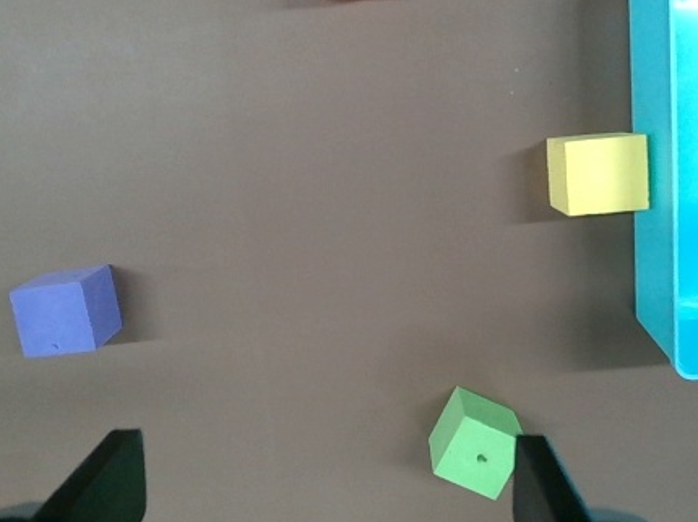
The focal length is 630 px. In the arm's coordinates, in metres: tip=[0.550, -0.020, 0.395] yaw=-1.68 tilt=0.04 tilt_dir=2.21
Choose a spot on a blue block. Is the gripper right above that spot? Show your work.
Blue block: pixel (67, 310)
Spot straight below the gripper: (370, 224)
Error right in the picture ≈ -0.250 m
Error up in the picture ≈ -0.061 m
Picture right, in the arm's axes = (cos(yaw), sin(yaw)) = (cos(-1.68), sin(-1.68)) = (-0.109, -0.994)
Picture up, in the arm's axes = (-sin(yaw), cos(yaw)) = (0.994, -0.109)
Move = error right × picture right + error up × picture up = -0.250 × (-0.109, -0.994) + (-0.061) × (0.994, -0.109) = (-0.033, 0.255) m
Goal = tip + move = (0.550, -0.020) + (-0.033, 0.255) = (0.517, 0.235) m
Length of the move = √((-0.033)² + 0.255²) = 0.257 m
Lined up (within 0.02 m)? 0.257 ≥ 0.02, so no
